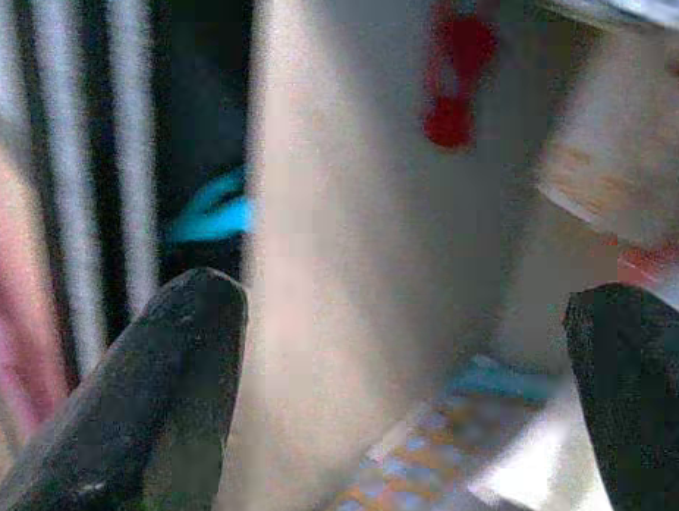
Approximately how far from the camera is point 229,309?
0.088 m

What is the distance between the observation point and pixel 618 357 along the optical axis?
0.263ft

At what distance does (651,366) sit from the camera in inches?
2.79

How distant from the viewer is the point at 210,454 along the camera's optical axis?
0.263ft

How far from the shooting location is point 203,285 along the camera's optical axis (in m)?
0.086

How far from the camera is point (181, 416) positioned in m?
0.066

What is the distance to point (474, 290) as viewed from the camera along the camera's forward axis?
0.821 metres

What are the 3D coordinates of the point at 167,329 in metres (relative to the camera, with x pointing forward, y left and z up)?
(0.074, 0.021, -0.009)

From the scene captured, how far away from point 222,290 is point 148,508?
0.036 m

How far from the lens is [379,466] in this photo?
2.432 feet

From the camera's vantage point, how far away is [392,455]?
0.754m

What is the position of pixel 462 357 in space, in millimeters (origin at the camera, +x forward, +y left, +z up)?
(831, -174, -144)

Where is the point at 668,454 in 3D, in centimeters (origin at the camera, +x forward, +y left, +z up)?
(6.7, -3.8, -2.3)
